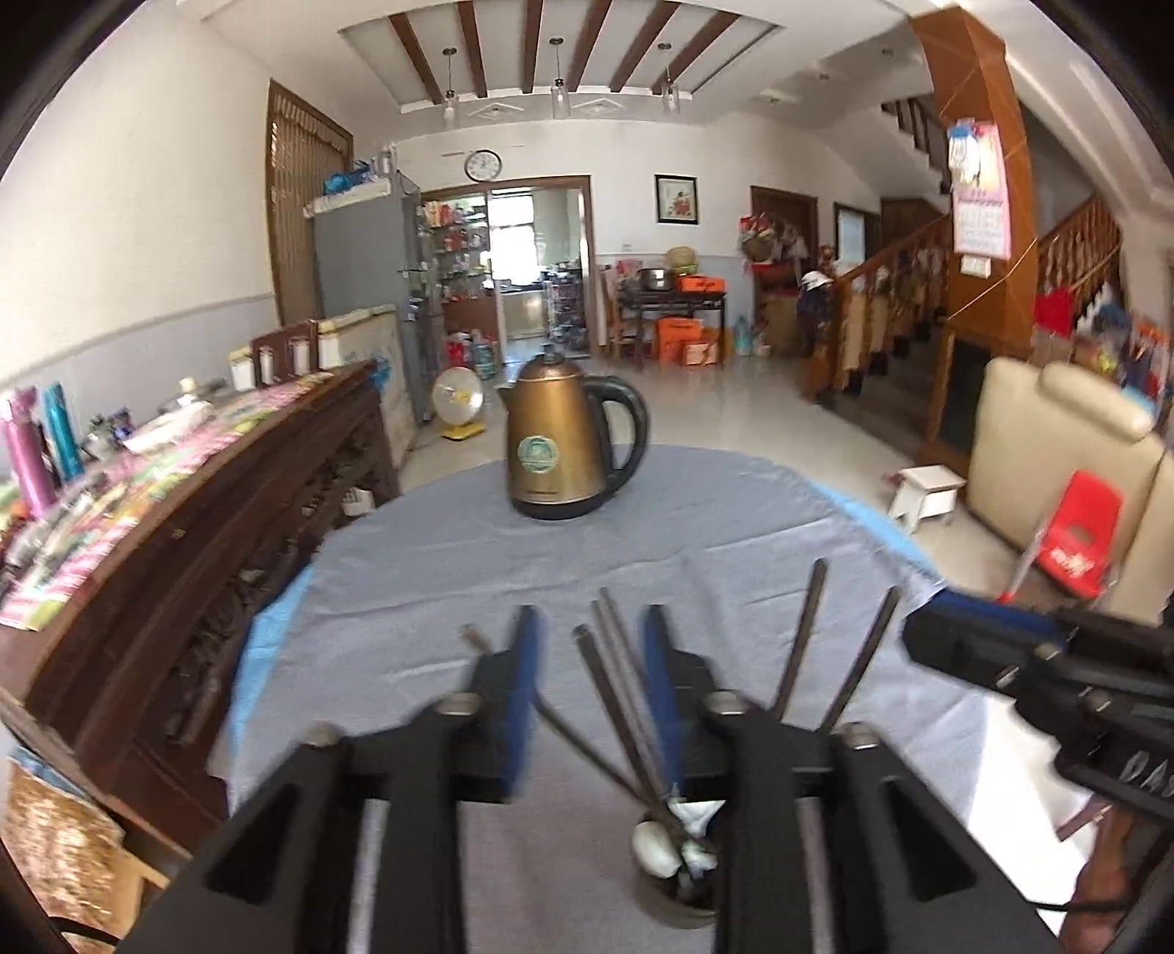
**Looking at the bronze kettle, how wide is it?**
Around 203 millimetres across.

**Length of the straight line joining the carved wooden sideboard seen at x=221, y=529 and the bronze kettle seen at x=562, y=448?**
Close to 456 millimetres.

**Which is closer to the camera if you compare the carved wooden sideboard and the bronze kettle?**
That's the carved wooden sideboard.

